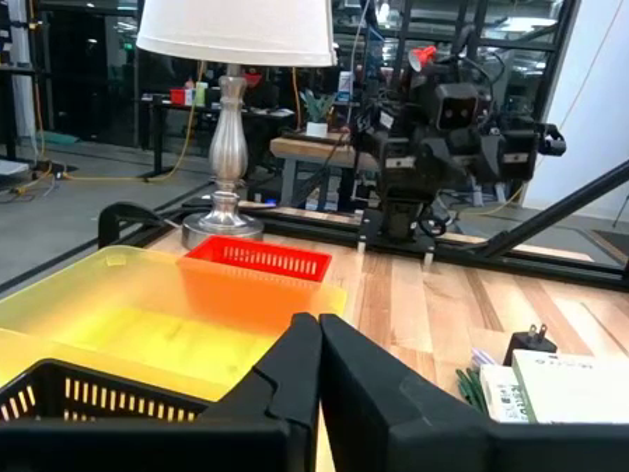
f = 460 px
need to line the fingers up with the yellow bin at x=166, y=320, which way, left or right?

left

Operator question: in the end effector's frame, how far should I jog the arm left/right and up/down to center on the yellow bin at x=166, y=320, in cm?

left: 13.0 / down: 16.9

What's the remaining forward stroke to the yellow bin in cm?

32.8

